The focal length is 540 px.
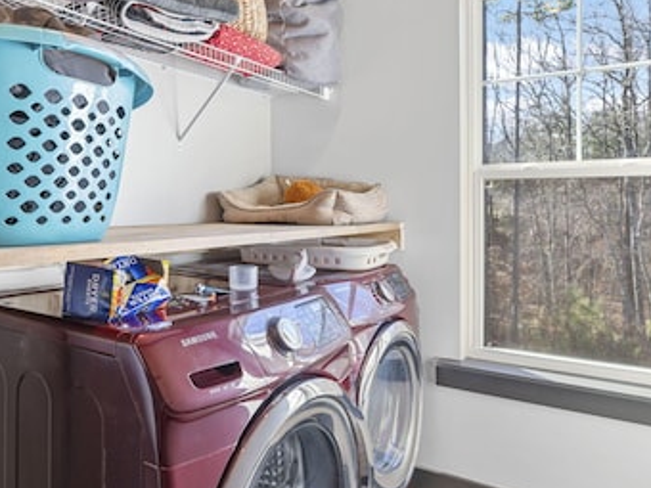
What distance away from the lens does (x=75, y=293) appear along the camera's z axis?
1.06 metres

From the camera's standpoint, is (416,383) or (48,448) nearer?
(48,448)

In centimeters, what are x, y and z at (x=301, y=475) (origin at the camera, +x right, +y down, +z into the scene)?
(-7, 60, 145)

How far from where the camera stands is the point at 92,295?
105cm

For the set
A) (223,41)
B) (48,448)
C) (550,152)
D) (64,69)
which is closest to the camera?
(64,69)

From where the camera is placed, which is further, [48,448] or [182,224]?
[182,224]

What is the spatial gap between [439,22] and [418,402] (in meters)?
1.40

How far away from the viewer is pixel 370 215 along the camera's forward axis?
2033mm

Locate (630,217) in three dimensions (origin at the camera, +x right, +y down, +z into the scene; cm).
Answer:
(99, -9, 186)

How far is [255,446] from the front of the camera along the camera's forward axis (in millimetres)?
1079

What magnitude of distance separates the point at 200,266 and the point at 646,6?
172 cm

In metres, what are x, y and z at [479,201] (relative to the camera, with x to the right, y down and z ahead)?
(0.57, -0.16, 2.07)

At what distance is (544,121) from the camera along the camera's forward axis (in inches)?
77.9

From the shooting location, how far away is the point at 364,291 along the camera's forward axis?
1.69 meters

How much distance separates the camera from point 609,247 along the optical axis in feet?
6.22

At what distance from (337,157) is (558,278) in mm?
945

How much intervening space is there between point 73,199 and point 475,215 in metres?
1.53

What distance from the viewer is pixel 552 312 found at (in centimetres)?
200

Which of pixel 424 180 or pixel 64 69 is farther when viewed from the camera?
pixel 424 180

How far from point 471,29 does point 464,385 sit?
132 centimetres

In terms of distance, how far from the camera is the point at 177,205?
6.40 feet

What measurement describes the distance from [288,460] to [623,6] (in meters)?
1.77

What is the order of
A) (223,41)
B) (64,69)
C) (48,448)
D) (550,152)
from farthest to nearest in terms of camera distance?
(550,152) → (223,41) → (48,448) → (64,69)
